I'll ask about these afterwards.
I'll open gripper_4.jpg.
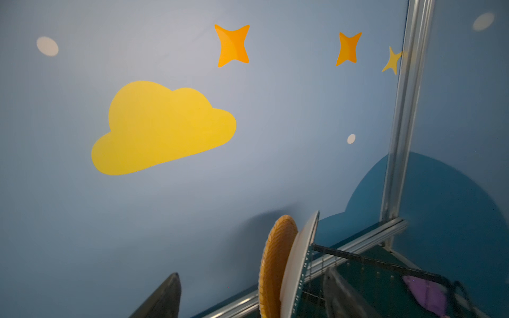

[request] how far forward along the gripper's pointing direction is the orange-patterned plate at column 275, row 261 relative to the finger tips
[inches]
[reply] 5.3 inches
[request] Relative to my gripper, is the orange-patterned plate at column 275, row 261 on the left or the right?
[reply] right
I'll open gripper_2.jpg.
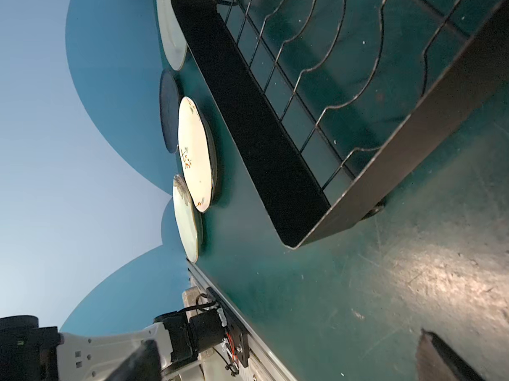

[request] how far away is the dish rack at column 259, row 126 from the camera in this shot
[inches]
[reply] 9.3 inches
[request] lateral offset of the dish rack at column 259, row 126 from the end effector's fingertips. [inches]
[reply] left 0.6 inches
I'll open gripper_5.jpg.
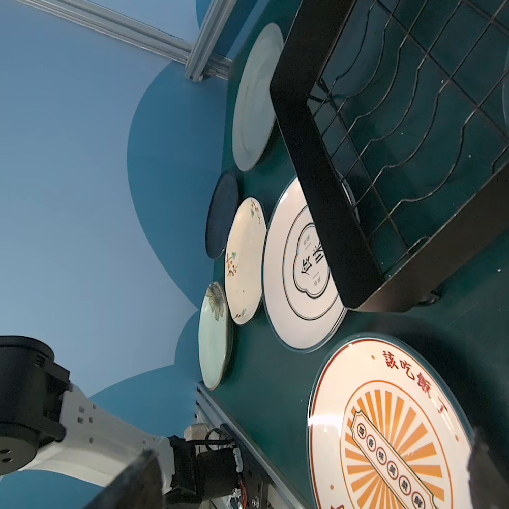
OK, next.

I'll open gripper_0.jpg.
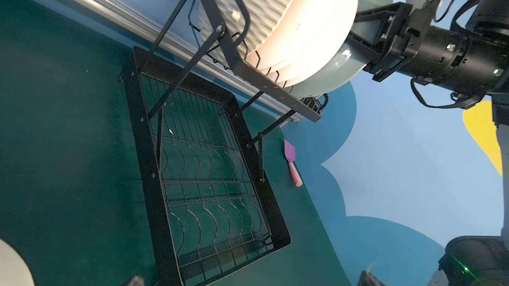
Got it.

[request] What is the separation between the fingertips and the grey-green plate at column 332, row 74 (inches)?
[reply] 11.7 inches
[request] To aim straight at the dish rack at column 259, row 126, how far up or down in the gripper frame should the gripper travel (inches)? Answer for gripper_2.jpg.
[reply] up 1.0 inches
